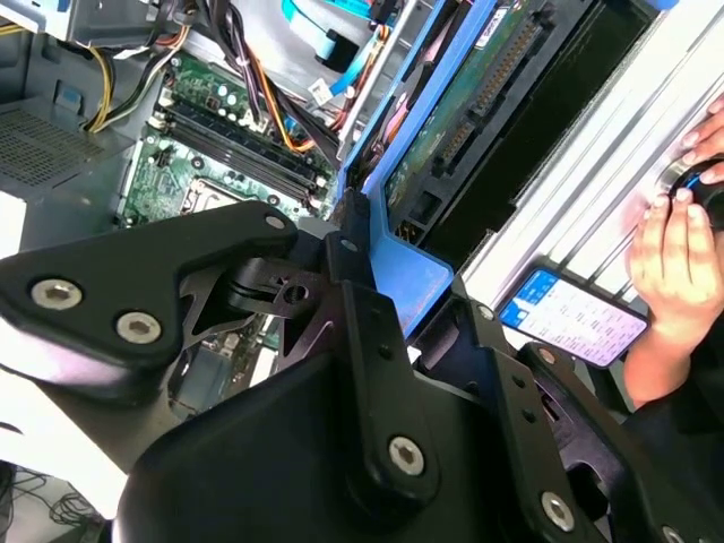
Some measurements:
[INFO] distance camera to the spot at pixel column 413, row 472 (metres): 0.063
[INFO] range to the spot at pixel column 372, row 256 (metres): 0.126
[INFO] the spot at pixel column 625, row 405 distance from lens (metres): 0.752
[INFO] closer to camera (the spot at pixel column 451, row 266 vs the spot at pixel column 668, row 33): spot at pixel column 451, row 266
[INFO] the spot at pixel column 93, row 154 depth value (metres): 0.357
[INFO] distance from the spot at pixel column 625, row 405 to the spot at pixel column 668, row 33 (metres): 0.610
